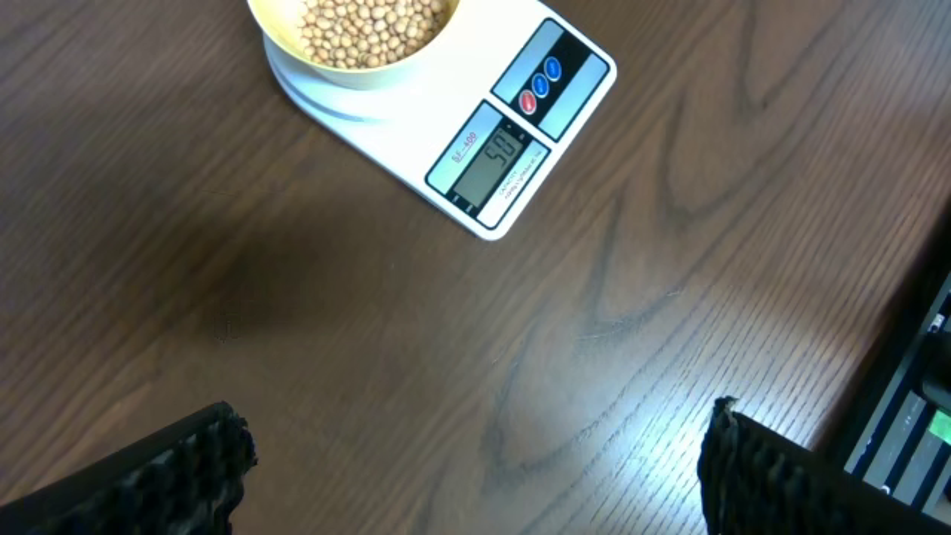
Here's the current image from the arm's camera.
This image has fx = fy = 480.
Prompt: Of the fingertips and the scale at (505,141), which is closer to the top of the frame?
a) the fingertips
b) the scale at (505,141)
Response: b)

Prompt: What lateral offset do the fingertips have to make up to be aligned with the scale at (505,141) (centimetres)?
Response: right by 1.7 cm

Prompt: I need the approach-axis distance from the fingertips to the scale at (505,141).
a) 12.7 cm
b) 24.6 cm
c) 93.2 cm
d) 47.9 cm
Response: b)

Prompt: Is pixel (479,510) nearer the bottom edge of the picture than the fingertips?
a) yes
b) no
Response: a)

